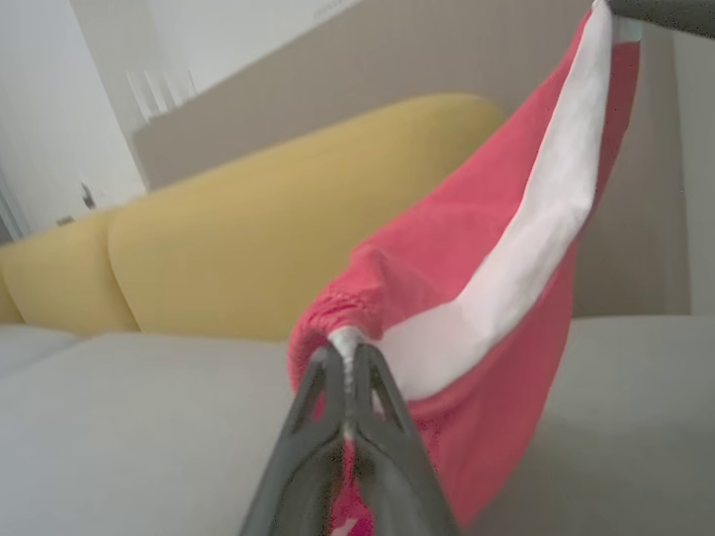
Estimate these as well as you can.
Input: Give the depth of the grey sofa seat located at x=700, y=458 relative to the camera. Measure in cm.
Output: 32.5 centimeters
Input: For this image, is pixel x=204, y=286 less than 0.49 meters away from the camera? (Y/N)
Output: N
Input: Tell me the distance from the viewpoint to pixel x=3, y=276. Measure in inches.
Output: 85.5 inches
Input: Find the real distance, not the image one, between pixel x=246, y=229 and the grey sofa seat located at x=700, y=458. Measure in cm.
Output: 78.2 centimeters
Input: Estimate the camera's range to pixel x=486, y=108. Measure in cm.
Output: 79.1 centimeters
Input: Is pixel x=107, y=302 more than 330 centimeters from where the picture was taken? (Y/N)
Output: N
